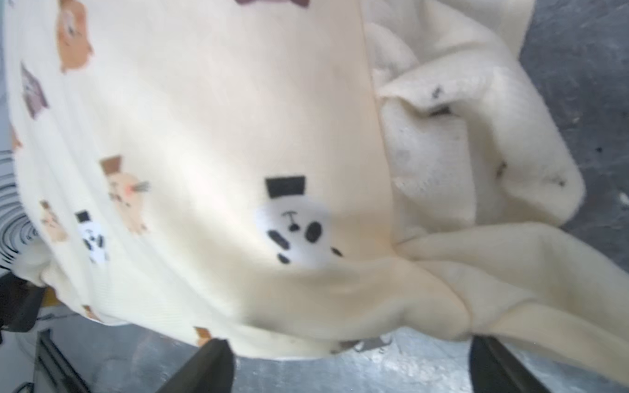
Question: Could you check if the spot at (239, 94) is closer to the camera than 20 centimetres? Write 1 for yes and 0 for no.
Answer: 1

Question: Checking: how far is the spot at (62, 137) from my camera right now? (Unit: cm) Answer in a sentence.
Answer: Seen from the camera, the spot at (62, 137) lies at a depth of 15.7 centimetres.

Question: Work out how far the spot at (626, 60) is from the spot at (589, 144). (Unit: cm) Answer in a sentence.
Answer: The direct distance between the spot at (626, 60) and the spot at (589, 144) works out to 3.0 centimetres.

